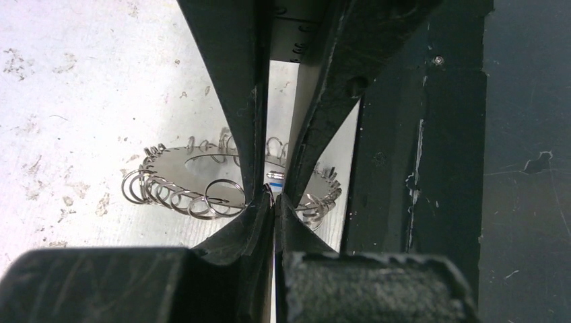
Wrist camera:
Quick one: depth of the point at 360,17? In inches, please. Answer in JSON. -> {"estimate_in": 3.0}
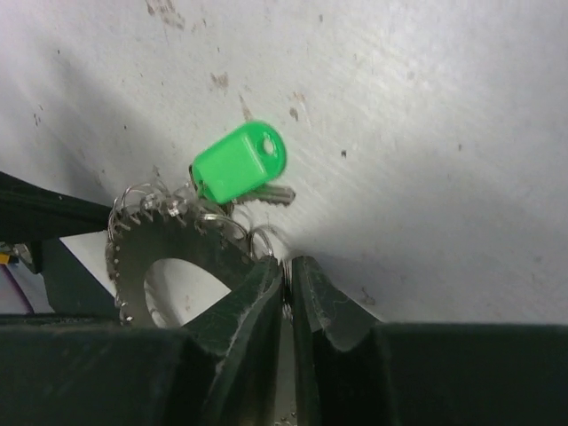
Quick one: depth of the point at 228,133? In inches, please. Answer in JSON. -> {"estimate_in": 5.8}
